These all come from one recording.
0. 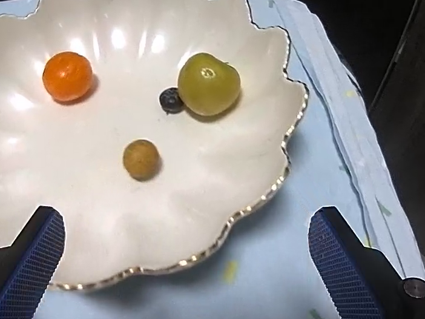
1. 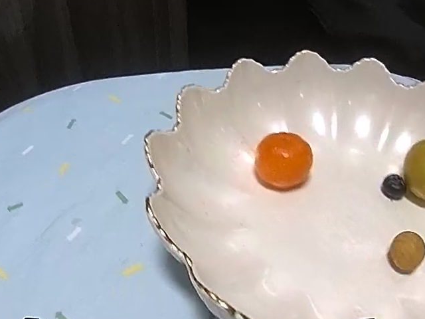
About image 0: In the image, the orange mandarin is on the left.
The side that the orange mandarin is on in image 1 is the right.
